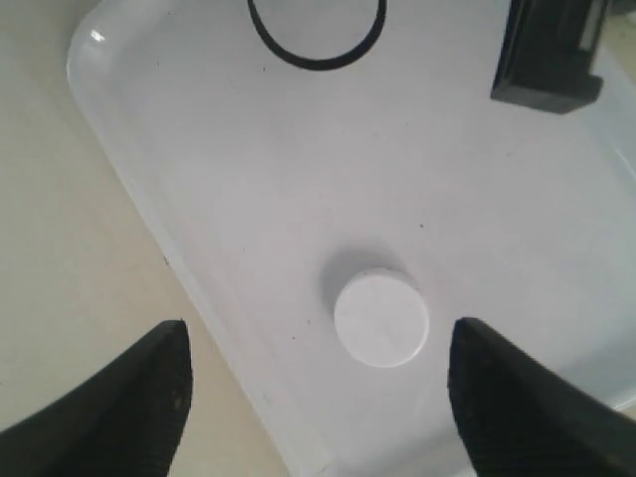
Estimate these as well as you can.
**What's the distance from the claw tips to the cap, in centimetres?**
approx. 10.0 centimetres

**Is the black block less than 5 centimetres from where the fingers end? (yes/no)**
no

